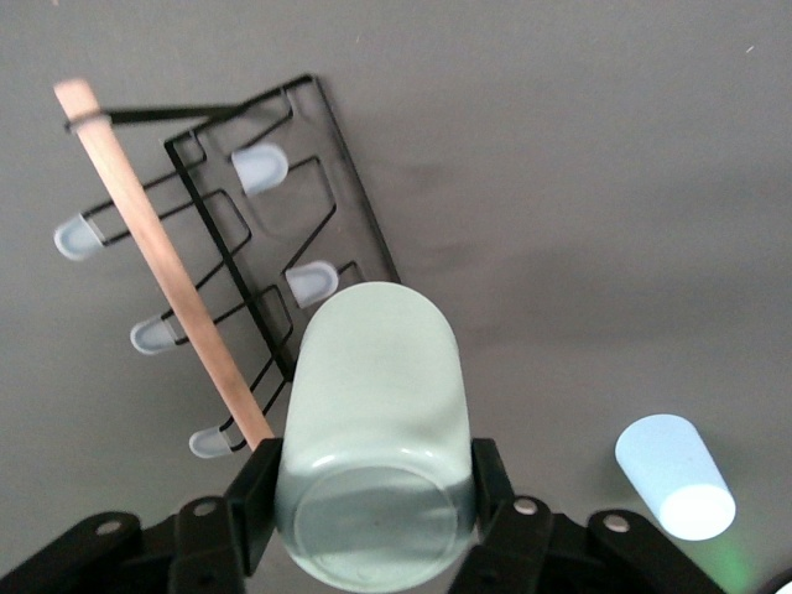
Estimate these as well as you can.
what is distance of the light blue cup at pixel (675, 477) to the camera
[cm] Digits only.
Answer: 37.6
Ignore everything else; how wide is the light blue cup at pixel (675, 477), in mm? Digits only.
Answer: 65
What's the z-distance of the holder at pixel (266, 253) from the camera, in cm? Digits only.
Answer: 40.1
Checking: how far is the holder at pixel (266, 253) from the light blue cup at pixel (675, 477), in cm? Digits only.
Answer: 37.6
